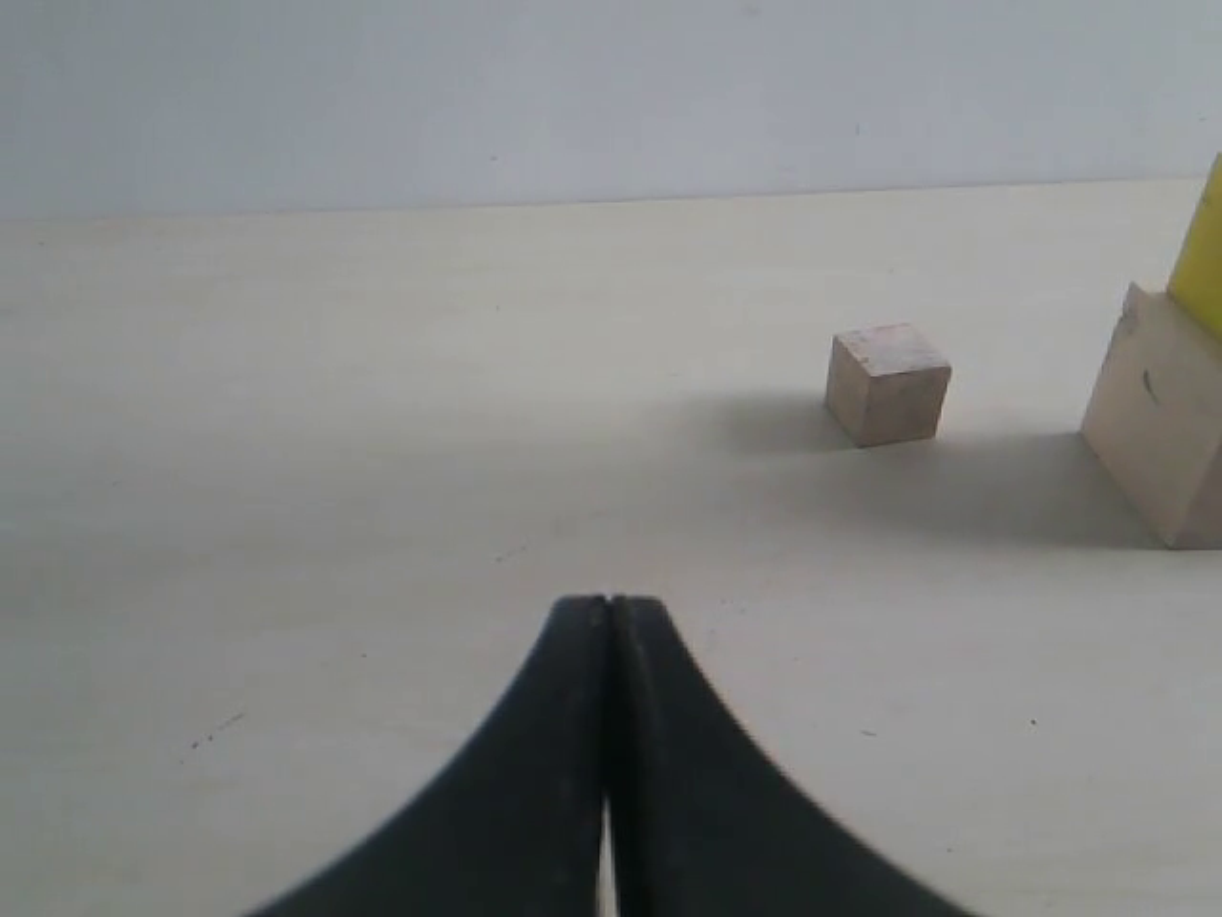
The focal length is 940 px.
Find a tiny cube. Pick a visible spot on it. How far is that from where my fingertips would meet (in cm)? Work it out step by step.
Where the fingertips would meet: at (620, 666), depth ≈ 12.0 cm
Tiny cube: at (888, 379), depth ≈ 41.6 cm
Forward = object depth − fingertip depth = 41.6 − 12.0 = 29.6 cm
Right of the fingertips ≈ 12.2 cm
Down from the fingertips ≈ -4.8 cm
Total distance = √(forward² + right² + down²) = √(29.6² + 12.2² + (-4.8)²) = 32.4 cm
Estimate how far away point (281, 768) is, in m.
0.30
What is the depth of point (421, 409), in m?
0.46
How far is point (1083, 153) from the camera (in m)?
0.68
